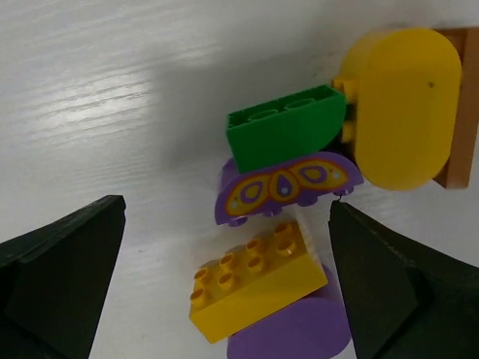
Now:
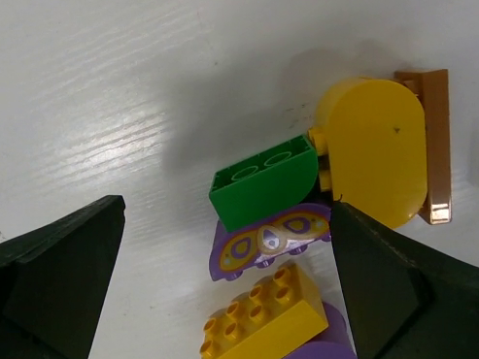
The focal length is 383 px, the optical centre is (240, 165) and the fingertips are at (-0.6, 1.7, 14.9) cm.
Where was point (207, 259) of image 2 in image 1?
[213, 201]
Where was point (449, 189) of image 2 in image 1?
[471, 155]
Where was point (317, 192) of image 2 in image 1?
[337, 143]
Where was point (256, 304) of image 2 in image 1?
[254, 255]
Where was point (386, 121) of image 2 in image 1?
[422, 75]
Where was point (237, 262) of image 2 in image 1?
[245, 207]
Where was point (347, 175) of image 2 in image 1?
[373, 127]
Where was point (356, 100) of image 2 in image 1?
[395, 47]
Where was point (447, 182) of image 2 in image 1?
[470, 148]
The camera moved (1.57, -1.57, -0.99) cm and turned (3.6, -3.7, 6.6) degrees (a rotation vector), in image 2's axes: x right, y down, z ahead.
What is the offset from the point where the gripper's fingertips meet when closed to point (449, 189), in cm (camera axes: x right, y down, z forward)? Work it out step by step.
Match in image 1: (471, 155)
Lens distortion: small
Without the rotation = (471, 155) rotated by (-3.6, 3.7, -6.6) degrees = (504, 150)
Parallax in x = 504 − 449 = 55 px
Pixels from centre = 504 − 240 = 264 px
Depth = (focal length × move right − pixels from centre × move ahead) ÷ parallax = (383 × 1.57 − 264 × (-0.99)) ÷ 55 = (601.31 − (-261.36)) ÷ 55 = 862.67 ÷ 55 = 15.7 cm
Right of the camera = (x − centre x) × depth ÷ focal length = (449 − 240) × 15.7 ÷ 383 = 8.6 cm
Down from the camera = (y − centre y) × depth ÷ focal length = (189 − 165) × 15.7 ÷ 383 = 1.0 cm
From the fingertips = (right, down, depth) − fingertips = (8.6, 1.0, 15.7) − (-0.6, 1.7, 14.9) = (9.2, -0.7, 0.8) cm
Between the fingers? no
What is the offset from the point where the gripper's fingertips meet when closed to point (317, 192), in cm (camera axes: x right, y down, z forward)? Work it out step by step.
Match in image 1: (337, 143)
Lens distortion: small
Without the rotation = (337, 143) rotated by (-3.6, 3.7, -6.6) degrees = (362, 154)
Parallax in x = 362 − 317 = 45 px
Pixels from centre = 362 − 240 = 122 px
Depth = (focal length × move right − pixels from centre × move ahead) ÷ parallax = (383 × 1.57 − 122 × (-0.99)) ÷ 45 = (601.31 − (-120.78)) ÷ 45 = 722.09 ÷ 45 = 16.0 cm
Right of the camera = (x − centre x) × depth ÷ focal length = (317 − 240) × 16.0 ÷ 383 = 3.2 cm
Down from the camera = (y − centre y) × depth ÷ focal length = (192 − 165) × 16.0 ÷ 383 = 1.1 cm
From the fingertips = (right, down, depth) − fingertips = (3.2, 1.1, 16.0) − (-0.6, 1.7, 14.9) = (3.8, -0.6, 1.1) cm
Between the fingers? maybe
